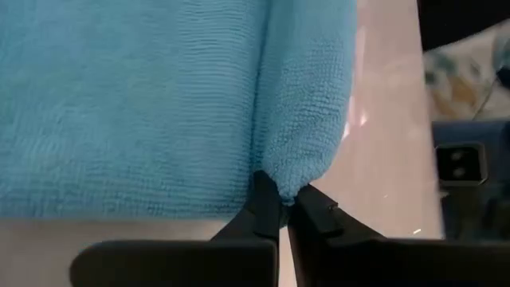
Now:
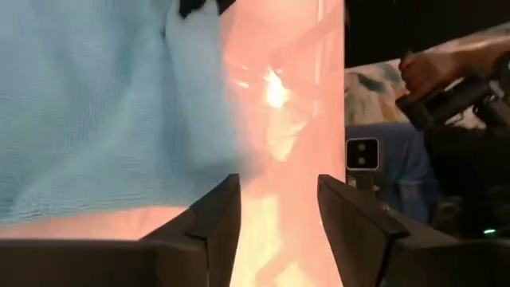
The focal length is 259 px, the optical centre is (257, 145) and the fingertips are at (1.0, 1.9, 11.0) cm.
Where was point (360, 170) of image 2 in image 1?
[456, 183]
